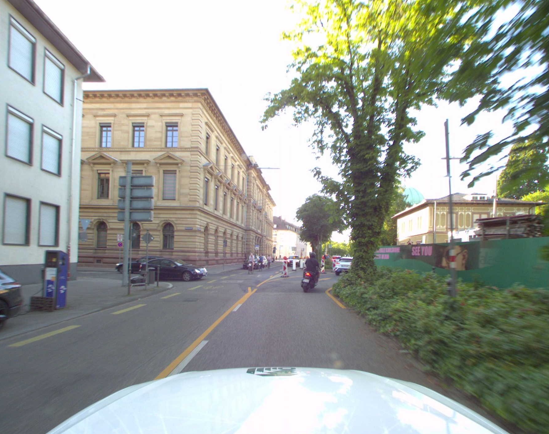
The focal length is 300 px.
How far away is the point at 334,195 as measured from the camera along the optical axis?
12.0 metres

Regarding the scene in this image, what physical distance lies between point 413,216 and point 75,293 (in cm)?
5453

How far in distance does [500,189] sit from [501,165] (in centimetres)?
102

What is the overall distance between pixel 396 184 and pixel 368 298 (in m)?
5.14

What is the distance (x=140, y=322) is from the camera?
6.88 metres

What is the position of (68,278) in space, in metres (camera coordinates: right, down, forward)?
(-6.31, 1.86, 8.85)

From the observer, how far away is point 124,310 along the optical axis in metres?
8.47

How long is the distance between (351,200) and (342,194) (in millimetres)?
2053

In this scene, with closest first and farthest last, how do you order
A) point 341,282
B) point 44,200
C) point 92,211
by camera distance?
1. point 341,282
2. point 44,200
3. point 92,211

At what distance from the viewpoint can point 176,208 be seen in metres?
27.8

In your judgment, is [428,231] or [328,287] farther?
[428,231]

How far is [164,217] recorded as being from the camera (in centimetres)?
2784

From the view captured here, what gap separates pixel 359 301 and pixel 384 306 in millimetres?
1935

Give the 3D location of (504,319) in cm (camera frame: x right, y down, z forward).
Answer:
(322, 143, 416)

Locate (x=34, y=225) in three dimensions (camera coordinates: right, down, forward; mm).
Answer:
(-10736, 375, 13186)

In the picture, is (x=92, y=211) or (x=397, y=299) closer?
(x=397, y=299)

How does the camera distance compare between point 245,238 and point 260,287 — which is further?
point 245,238

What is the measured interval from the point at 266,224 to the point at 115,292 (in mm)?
63593

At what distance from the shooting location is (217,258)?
3312cm

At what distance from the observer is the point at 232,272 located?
26.7 m

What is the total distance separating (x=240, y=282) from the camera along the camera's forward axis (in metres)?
16.4

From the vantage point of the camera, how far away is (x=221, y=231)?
35506 mm

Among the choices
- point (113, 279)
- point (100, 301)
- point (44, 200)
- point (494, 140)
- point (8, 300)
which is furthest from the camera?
point (113, 279)
